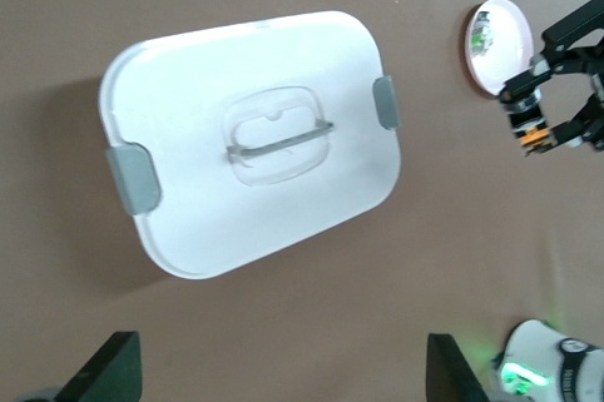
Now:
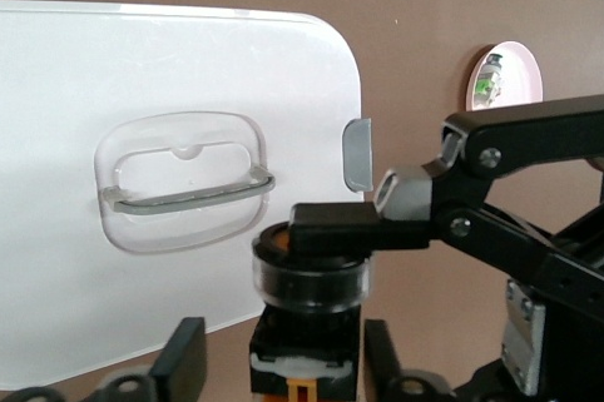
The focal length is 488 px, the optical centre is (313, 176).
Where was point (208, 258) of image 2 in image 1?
[299, 185]
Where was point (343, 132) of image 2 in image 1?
[372, 87]
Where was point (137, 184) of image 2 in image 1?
[247, 141]
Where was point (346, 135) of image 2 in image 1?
[375, 90]
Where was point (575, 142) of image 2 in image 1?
moved
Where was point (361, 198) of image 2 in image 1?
[393, 133]
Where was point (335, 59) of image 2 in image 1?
[357, 38]
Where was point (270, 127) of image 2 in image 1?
[322, 91]
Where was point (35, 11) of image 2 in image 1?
[176, 42]
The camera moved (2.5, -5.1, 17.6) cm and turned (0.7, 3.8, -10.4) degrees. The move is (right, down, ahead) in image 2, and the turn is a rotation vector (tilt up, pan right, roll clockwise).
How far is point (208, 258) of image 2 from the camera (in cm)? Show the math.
Same point in image 1: (299, 185)
Lens distortion: small
Corrected for the turn = (299, 185) rotated by (-0.7, -3.8, 10.4) degrees = (265, 185)
Shift in y = 185 - 258 = -73 px
Pixels from centre = 185 - 176 = 9 px
Depth = (focal length · move down - pixels from centre · move ahead) / shift = (488 · (-5.1) - 9 · 17.6) / (-73) = (-2488.8 - 158.4) / (-73) = -2647.2 / (-73) = 36.3 cm
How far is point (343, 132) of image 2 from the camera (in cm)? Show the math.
Same point in image 1: (372, 87)
Lens distortion: small
Corrected for the turn = (372, 87) rotated by (-0.7, -3.8, 10.4) degrees = (354, 103)
Shift in y = 103 - 132 = -29 px
Pixels from centre = 103 - 176 = -73 px
Depth = (focal length · move down - pixels from centre · move ahead) / shift = (488 · (-5.1) - (-73) · 17.6) / (-29) = (-2488.8 - (-1284.8)) / (-29) = -1204 / (-29) = 41.5 cm
